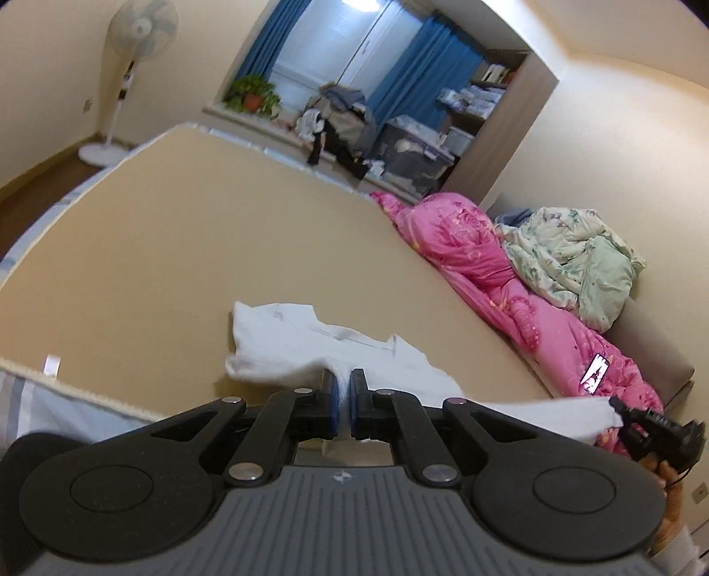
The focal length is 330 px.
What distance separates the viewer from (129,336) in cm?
40.4

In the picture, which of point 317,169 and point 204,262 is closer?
point 204,262

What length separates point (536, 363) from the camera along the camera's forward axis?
3.783ft

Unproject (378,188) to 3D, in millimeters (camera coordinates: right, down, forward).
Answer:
(248, -827, 2448)

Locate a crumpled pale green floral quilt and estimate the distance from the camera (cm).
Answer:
(576, 262), 132.0 cm

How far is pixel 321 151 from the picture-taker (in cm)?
224.1

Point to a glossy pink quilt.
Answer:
[488, 266]

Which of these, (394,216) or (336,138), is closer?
(394,216)

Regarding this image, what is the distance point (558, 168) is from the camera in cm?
199.5

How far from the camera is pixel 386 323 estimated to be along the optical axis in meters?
0.85

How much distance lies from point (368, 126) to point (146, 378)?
2592 mm

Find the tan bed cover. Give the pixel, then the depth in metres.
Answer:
(222,231), 0.778 metres

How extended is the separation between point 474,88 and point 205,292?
3.11 m

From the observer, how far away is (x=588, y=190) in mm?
1743

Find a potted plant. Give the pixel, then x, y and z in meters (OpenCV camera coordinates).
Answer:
(253,95), at (-0.718, -1.540, 2.135)

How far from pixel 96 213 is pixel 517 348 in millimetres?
1516

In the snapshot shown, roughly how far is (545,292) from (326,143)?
180.9 centimetres

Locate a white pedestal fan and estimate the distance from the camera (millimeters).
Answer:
(133,53), 1249 millimeters

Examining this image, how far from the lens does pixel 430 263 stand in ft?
5.07

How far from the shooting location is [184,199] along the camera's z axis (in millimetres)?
801

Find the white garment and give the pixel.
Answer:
[310, 350]

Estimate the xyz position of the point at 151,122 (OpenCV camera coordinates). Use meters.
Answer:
(-1.351, -1.200, 1.766)

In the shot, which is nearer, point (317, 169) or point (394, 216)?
point (394, 216)
